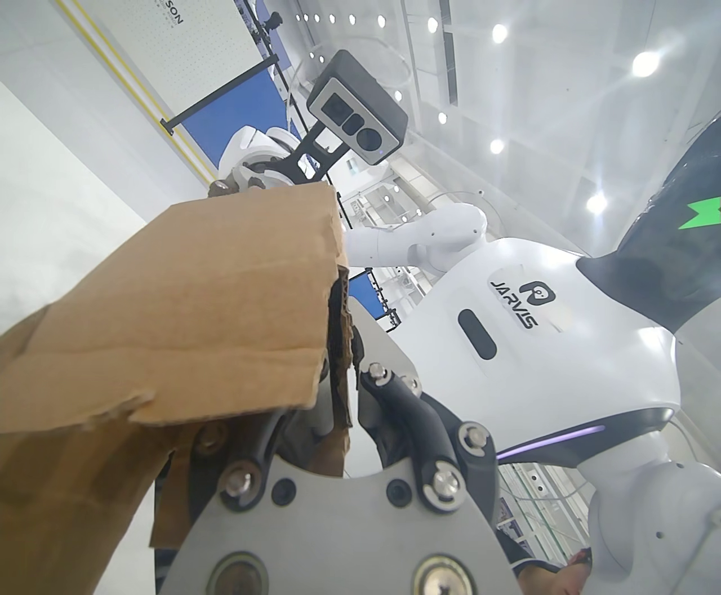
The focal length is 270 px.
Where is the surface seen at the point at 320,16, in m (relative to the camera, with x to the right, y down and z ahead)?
(-0.461, -5.461, 4.815)

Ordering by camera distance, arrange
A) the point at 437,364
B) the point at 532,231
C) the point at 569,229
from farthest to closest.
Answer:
the point at 532,231
the point at 569,229
the point at 437,364

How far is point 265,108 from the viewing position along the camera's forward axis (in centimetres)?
245.9

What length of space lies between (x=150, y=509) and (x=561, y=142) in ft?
14.763

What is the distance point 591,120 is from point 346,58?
4.010 meters

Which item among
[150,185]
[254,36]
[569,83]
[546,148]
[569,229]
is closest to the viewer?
[150,185]

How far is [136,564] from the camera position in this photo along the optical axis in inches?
10.03

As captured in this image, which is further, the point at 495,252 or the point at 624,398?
the point at 495,252

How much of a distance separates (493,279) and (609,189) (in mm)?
3991

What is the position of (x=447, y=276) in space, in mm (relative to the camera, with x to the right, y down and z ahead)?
(147, -36, 385)

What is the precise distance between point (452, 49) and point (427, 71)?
2.059 ft

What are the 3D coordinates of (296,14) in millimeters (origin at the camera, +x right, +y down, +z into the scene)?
(-889, -5217, 4556)

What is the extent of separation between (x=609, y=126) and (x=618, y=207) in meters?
0.897

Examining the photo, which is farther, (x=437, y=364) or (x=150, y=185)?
(x=150, y=185)

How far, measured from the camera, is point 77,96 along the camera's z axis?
1400 mm

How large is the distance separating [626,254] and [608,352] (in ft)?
0.467

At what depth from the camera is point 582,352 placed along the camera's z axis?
252 mm

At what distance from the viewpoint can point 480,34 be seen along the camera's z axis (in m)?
3.100

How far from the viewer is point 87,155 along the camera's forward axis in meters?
1.321

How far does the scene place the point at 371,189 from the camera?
19.680 feet

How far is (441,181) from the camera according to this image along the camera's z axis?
549.6 cm

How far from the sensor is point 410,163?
6033mm

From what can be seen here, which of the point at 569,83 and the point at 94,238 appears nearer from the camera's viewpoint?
the point at 94,238
